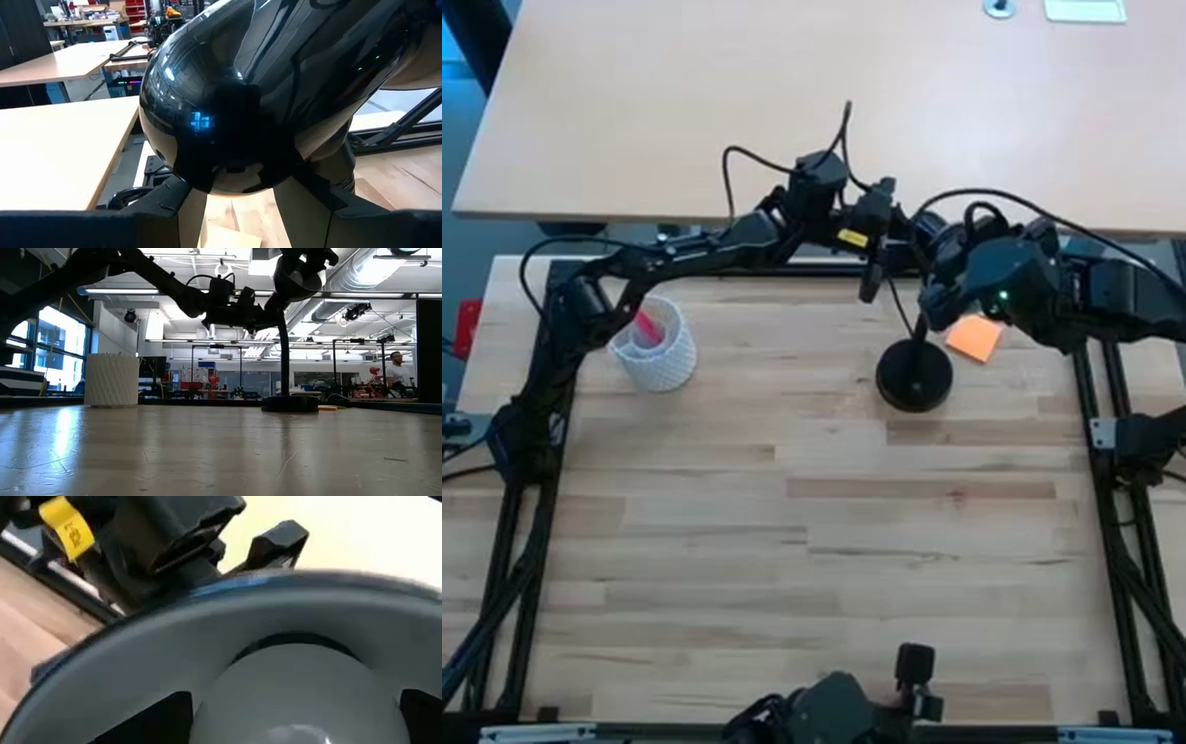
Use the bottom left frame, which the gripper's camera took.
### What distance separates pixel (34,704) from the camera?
around 0.085 metres

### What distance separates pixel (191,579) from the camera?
around 0.210 metres

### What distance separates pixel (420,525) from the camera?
around 0.872 metres

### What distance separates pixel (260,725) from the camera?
around 0.091 metres

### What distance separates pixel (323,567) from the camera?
around 0.718 metres

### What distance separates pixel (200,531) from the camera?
around 0.180 metres

